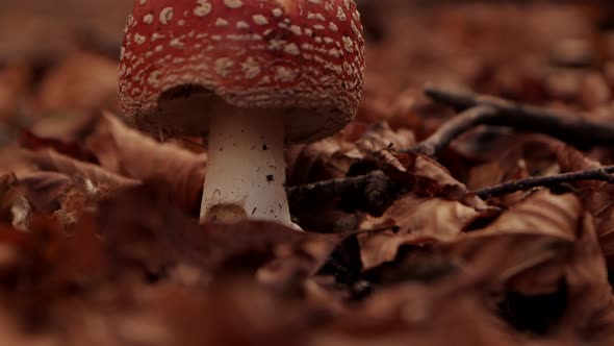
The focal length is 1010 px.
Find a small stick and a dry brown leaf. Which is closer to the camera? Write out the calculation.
Small stick: at (342, 187), depth ≈ 33.0 cm
Dry brown leaf: at (149, 159), depth ≈ 38.2 cm
Compare the depths: 33.0 < 38.2
Closer: small stick
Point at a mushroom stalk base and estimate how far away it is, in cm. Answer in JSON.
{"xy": [246, 168], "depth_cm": 31.3}
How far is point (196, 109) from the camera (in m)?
0.33
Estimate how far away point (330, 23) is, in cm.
29.1
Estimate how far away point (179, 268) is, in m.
0.25
